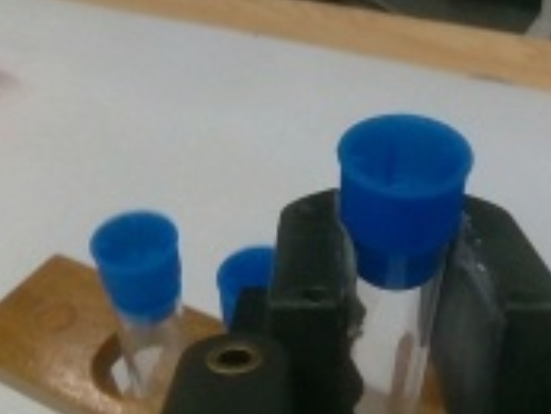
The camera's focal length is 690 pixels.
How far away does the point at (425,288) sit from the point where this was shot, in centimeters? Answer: 8.6 cm
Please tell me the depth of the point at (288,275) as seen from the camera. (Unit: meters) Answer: 0.079 m
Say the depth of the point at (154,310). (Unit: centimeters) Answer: 13.7 cm
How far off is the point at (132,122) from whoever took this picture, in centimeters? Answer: 39.9 cm
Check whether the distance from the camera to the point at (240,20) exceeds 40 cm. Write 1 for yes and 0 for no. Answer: 1
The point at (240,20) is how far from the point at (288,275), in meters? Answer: 0.474 m
